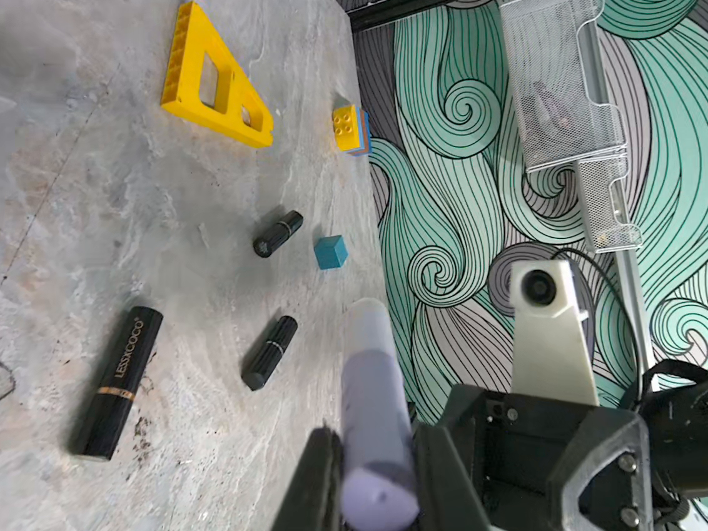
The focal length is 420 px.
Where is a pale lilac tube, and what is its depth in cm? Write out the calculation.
Position in the image: (376, 413)
Edges: (341, 421), (408, 414)
Size in pixels = sqrt((408 - 341)^2 + (421 - 414)^2) = 67 px
Real size: about 1.3 cm
Distance = focal length * real size / size in pixels = 420 * 1.3 / 67 = 8.1 cm
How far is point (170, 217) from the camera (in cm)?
31.5
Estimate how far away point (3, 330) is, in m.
0.204
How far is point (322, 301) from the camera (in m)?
0.529
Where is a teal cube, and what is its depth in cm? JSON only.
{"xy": [329, 252], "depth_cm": 52.8}
